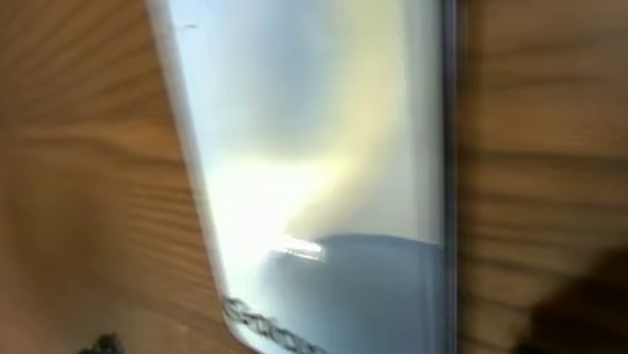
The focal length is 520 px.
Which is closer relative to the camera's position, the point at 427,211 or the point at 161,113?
the point at 427,211

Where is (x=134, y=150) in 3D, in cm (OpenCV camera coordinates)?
(-6.0, -0.9, 17.6)

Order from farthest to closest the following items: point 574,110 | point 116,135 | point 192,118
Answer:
point 116,135 → point 192,118 → point 574,110

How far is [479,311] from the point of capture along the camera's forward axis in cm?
10.3

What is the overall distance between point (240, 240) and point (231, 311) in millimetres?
32

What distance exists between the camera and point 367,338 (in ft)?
0.39

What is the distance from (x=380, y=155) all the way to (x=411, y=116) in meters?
0.01

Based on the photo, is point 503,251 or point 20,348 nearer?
point 503,251

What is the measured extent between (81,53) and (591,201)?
0.16 meters

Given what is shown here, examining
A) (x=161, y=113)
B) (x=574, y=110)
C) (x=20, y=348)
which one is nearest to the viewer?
(x=574, y=110)

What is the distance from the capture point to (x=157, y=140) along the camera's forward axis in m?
0.16

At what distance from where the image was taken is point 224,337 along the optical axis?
18.2cm

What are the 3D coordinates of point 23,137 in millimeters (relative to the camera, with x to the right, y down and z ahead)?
(-135, -18, 246)

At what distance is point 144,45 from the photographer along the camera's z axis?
14.9cm

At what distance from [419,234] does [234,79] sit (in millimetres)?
52

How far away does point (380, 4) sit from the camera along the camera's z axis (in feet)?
0.27

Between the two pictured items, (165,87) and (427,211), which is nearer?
(427,211)

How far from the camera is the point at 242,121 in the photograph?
118 millimetres

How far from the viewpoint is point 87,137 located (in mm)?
198

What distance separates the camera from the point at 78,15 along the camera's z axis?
0.553ft

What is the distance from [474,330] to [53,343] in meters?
0.33

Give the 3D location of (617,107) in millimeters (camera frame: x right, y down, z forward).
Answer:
(43, -10, 73)

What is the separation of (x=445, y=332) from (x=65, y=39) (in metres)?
0.16
